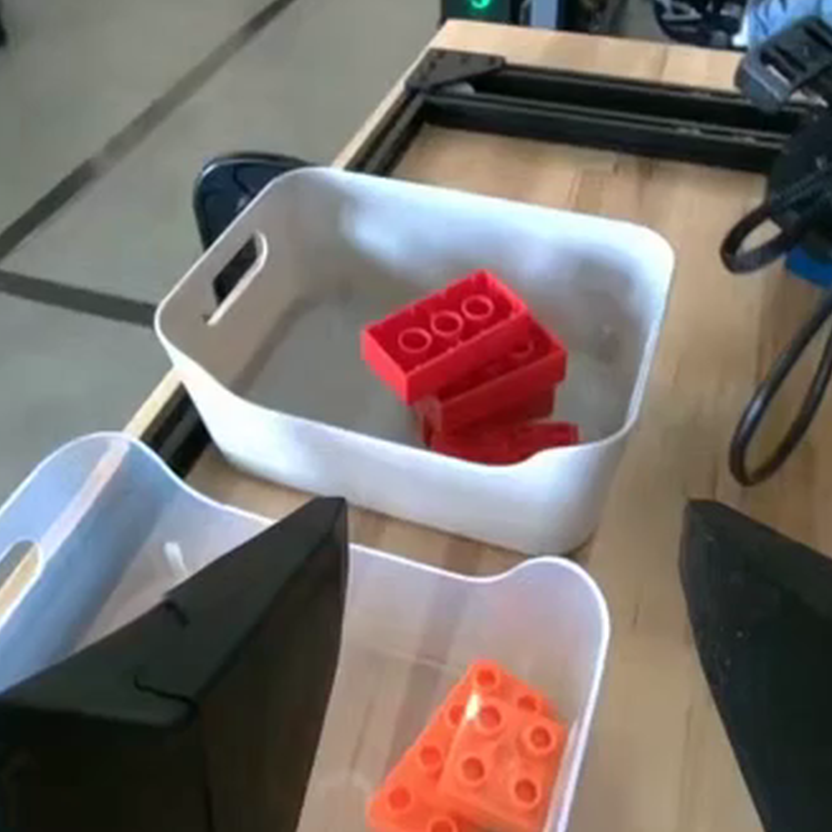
Between the white bin at (x=364, y=239) and the red block at (x=455, y=331), which object is the farther one from the gripper's fingertips?
=> The white bin
Where is the white bin at (x=364, y=239) relative to the orange block at (x=506, y=749) in the image, left or right?
=> Left
To head to the orange block at (x=506, y=749), should the red block at (x=455, y=331) move down or up in the image?
=> Down
To get to the orange block at (x=506, y=749), which way along the depth axis does the white bin at (x=364, y=239) move, closer to the camera or farther from it?
=> Closer
